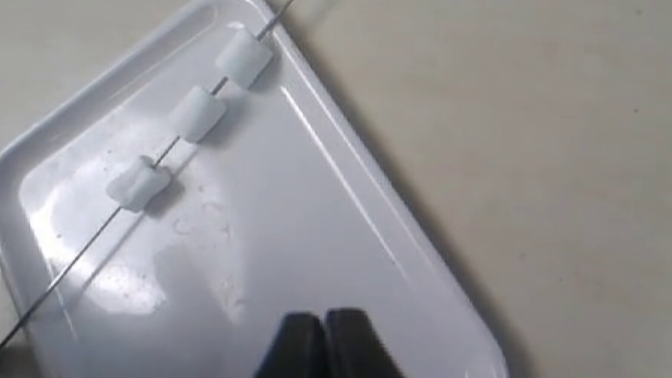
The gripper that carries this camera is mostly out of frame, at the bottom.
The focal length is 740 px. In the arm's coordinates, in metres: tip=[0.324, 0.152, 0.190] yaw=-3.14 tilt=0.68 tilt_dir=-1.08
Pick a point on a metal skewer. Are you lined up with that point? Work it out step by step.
Metal skewer: at (275, 20)
Going straight down, the gripper lands at: (483, 360)
Error right in the picture ≈ -0.098 m
Error up in the picture ≈ 0.164 m
Picture right, in the arm's axes = (cos(yaw), sin(yaw)) = (cos(-3.14), sin(-3.14)) = (-1.000, -0.002)
Picture up, in the arm's axes = (-sin(yaw), cos(yaw)) = (0.002, -1.000)
Move = error right · picture right + error up · picture up = -0.098 · (-1.000, -0.002) + 0.164 · (0.002, -1.000) = (0.098, -0.164) m
Goal = tip + move = (0.324, 0.152) + (0.098, -0.164) = (0.422, -0.012) m
Distance to move = √(0.098² + (-0.164)²) = 0.191 m
Lined up (within 0.02 m)? 0.191 ≥ 0.02, so no
